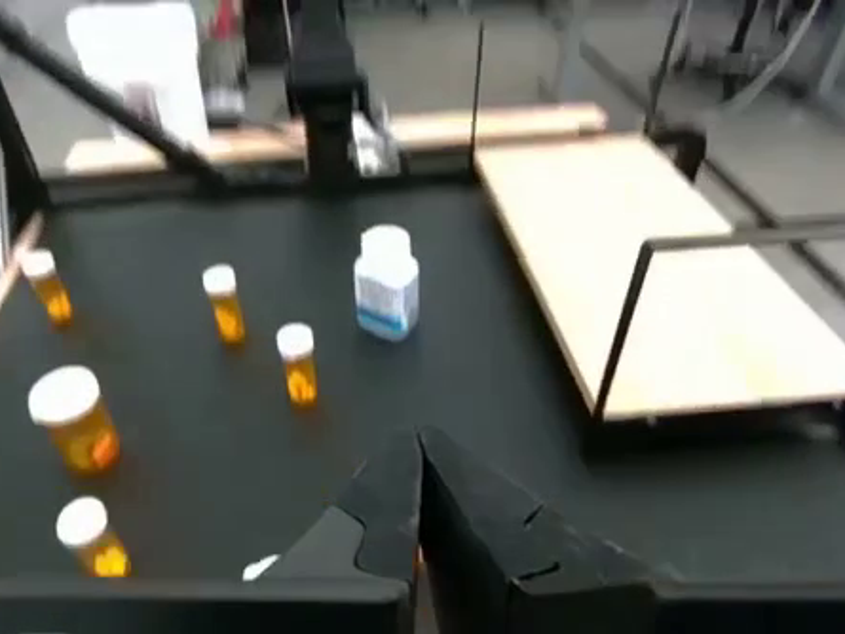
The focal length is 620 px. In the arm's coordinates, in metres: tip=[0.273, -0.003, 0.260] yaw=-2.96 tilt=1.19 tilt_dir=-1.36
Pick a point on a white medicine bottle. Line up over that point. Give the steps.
White medicine bottle: pixel (386, 266)
Spot straight below the gripper: below the picture
Gap right in the picture ≈ 0.002 m
Gap up in the picture ≈ 0.339 m
Picture right, in the arm's axes = (cos(yaw), sin(yaw)) = (cos(-2.96), sin(-2.96)) = (-0.984, -0.181)
Picture up, in the arm's axes = (-sin(yaw), cos(yaw)) = (0.181, -0.984)
Move = gap right × picture right + gap up × picture up = 0.002 × (-0.984, -0.181) + 0.339 × (0.181, -0.984) = (0.059, -0.334) m
New position = tip + move = (0.273, -0.003) + (0.059, -0.334) = (0.332, -0.337) m
Length of the move = √(0.059² + (-0.334)²) = 0.339 m
Lined up before moving (within 0.02 m)? 0.339 ≥ 0.02, so no
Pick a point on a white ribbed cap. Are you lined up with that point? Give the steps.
White ribbed cap: pixel (295, 338)
Spot straight below the gripper: below the picture
Gap right in the picture ≈ -0.068 m
Gap up in the picture ≈ 0.268 m
Picture right, in the arm's axes = (cos(yaw), sin(yaw)) = (cos(-2.96), sin(-2.96)) = (-0.984, -0.181)
Picture up, in the arm's axes = (-sin(yaw), cos(yaw)) = (0.181, -0.984)
Move = gap right × picture right + gap up × picture up = -0.068 × (-0.984, -0.181) + 0.268 × (0.181, -0.984) = (0.115, -0.251) m
New position = tip + move = (0.273, -0.003) + (0.115, -0.251) = (0.388, -0.254) m
Length of the move = √(0.115² + (-0.251)²) = 0.276 m
Lined up (within 0.02 m)? 0.276 ≥ 0.02, so no
